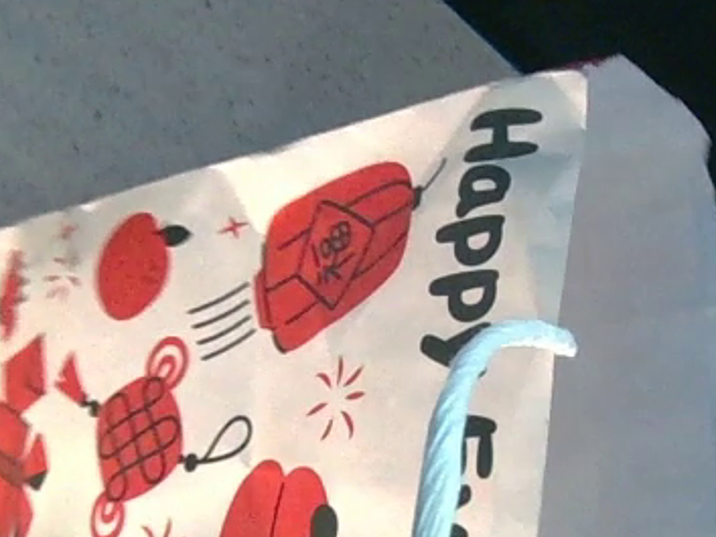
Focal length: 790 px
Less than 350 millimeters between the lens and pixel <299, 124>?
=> no
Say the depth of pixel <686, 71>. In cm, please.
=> About 59.3 centimeters.
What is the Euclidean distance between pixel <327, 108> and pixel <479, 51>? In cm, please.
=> approx 15.7 centimeters
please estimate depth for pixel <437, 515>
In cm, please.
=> Depth: 7.2 centimeters.
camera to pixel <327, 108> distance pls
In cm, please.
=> It's 50.7 centimeters away.
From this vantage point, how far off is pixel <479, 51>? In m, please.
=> Approximately 0.601 meters.
